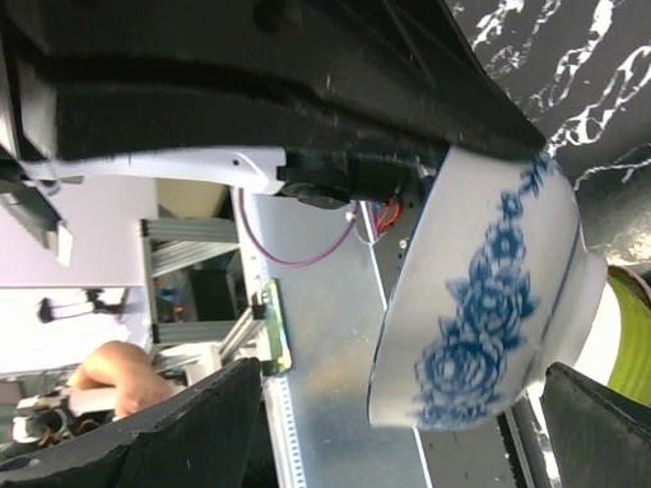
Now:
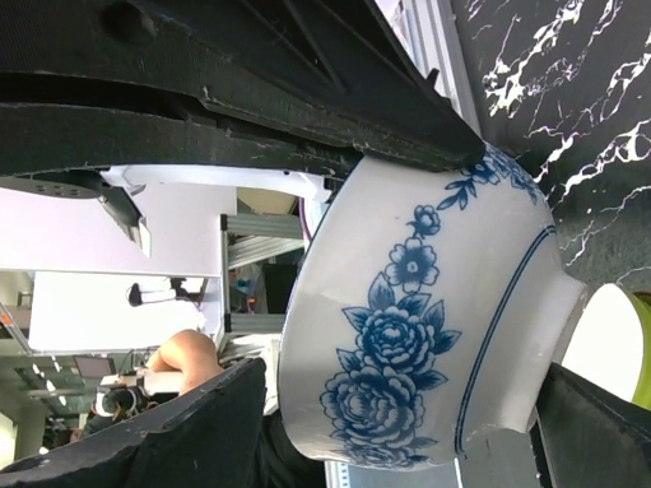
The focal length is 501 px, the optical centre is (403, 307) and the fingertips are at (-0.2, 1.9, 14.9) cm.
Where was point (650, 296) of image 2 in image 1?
[614, 269]
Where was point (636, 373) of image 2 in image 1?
[617, 348]
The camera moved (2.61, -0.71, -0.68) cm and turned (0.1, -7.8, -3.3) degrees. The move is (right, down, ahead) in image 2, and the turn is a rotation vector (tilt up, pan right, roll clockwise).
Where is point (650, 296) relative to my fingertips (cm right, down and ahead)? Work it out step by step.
In image 1: (614, 269)
Lens distortion: small
Without the rotation = (614, 269) rotated by (-0.1, 7.8, 3.3) degrees = (702, 282)
Disparity in x = 702 − 650 = 52 px
Pixels from centre = 702 − 403 = 299 px
Depth = (focal length × move right − pixels from centre × move ahead) ÷ disparity = (501 × 2.61 − 299 × (-0.68)) ÷ 52 = (1307.61 − (-203.32)) ÷ 52 = 1510.93 ÷ 52 = 29.1 cm
Right of the camera = (x − centre x) × depth ÷ focal length = (650 − 403) × 29.1 ÷ 501 = 14.3 cm
Down from the camera = (y − centre y) × depth ÷ focal length = (296 − 307) × 29.1 ÷ 501 = -0.6 cm
From the fingertips = (right, down, depth) − fingertips = (14.3, -0.6, 29.1) − (-0.2, 1.9, 14.9) = (14.5, -2.5, 14.2) cm
Between the fingers? no
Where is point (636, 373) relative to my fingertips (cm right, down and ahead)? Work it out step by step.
In image 1: (617, 348)
Lens distortion: small
Without the rotation = (617, 348) rotated by (-0.1, 7.8, 3.3) degrees = (700, 367)
Disparity in x = 700 − 636 = 64 px
Pixels from centre = 700 − 403 = 297 px
Depth = (focal length × move right − pixels from centre × move ahead) ÷ disparity = (501 × 2.61 − 297 × (-0.68)) ÷ 64 = (1307.61 − (-201.96)) ÷ 64 = 1509.57 ÷ 64 = 23.6 cm
Right of the camera ≈ 11.1 cm
Down from the camera ≈ 3.2 cm
From the fingertips = (right, down, depth) − fingertips = (11.1, 3.2, 23.6) − (-0.2, 1.9, 14.9) = (11.3, 1.3, 8.7) cm
Between the fingers? no
